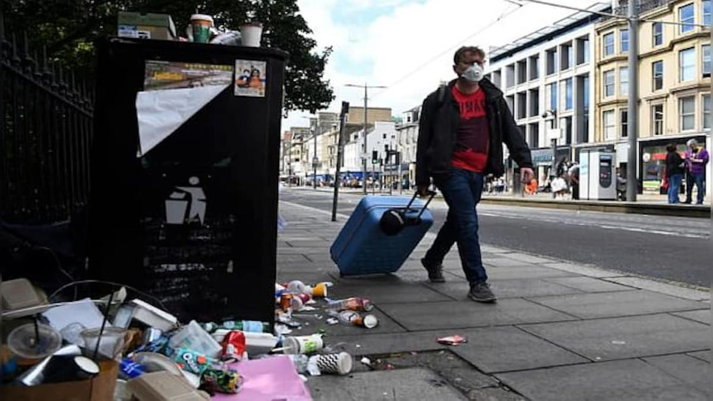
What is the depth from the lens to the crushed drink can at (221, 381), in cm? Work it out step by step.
Edge pixels: (200, 380), (242, 381)
Real size across the line of sight ≈ 16.6 cm
Apparent size = √((242 - 200)² + (381 - 380)²) = 42 px
Focal length ≈ 590 px
Depth = focal length · real size / apparent size = 590 · 16.6 / 42 = 233.2 cm
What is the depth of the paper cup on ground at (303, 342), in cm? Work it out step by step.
Edge pixels: (282, 346), (324, 342)
Real size across the line of sight ≈ 20.9 cm
Apparent size = √((324 - 282)² + (346 - 342)²) = 42 px
Depth = focal length · real size / apparent size = 590 · 20.9 / 42 = 293.6 cm
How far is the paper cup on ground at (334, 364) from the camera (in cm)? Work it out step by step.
Edge pixels: (315, 364), (352, 359)
Real size across the line of sight ≈ 17.2 cm
Apparent size = √((352 - 315)² + (364 - 359)²) = 37 px
Depth = focal length · real size / apparent size = 590 · 17.2 / 37 = 274.3 cm
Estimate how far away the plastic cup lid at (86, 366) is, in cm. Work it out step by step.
Edge pixels: (73, 358), (99, 372)
Real size across the line of sight ≈ 8.8 cm
Apparent size = √((99 - 73)² + (372 - 358)²) = 30 px
Depth = focal length · real size / apparent size = 590 · 8.8 / 30 = 173.1 cm
